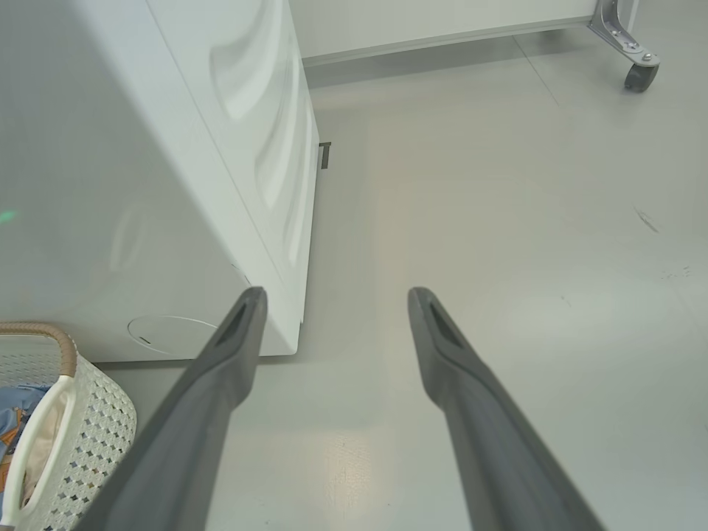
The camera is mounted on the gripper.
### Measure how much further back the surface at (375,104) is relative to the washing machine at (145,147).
55.9 centimeters

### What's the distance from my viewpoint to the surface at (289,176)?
41.3 centimeters

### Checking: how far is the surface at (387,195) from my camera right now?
57.3 centimeters

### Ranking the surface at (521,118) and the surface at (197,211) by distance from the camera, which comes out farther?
The surface at (521,118)

